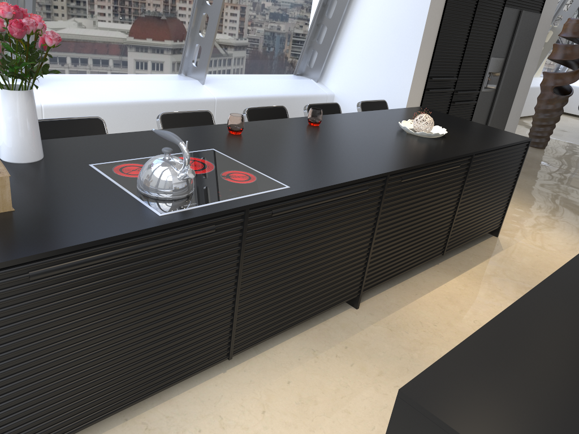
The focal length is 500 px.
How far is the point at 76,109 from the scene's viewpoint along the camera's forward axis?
384 cm

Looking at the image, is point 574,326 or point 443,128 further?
point 443,128

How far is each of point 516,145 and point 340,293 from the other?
1.95m

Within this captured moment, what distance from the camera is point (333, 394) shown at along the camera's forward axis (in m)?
2.27

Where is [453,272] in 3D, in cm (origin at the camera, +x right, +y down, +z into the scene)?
(115, 39, 352)

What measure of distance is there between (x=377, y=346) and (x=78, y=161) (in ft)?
5.64

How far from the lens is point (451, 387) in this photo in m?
1.15

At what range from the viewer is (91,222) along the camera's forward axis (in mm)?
1640

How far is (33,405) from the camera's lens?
1.62m

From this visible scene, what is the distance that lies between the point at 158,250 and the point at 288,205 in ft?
2.05

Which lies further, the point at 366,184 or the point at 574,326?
the point at 366,184

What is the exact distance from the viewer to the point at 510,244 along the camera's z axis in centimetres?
409

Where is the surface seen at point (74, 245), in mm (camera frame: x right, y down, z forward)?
(-641, 85, 1493)

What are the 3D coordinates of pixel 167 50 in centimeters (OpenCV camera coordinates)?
(-114, -155, 467)

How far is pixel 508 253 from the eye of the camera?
3940mm

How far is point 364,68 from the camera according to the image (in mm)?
5397

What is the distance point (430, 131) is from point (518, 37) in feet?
11.8

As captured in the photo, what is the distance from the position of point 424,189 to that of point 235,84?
274cm

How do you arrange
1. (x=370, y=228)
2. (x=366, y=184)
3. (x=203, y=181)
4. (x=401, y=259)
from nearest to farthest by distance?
(x=203, y=181)
(x=366, y=184)
(x=370, y=228)
(x=401, y=259)

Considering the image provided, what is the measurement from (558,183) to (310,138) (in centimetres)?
426

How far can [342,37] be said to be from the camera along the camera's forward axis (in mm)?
5534

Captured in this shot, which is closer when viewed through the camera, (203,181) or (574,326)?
(574,326)

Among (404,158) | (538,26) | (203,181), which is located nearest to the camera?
(203,181)
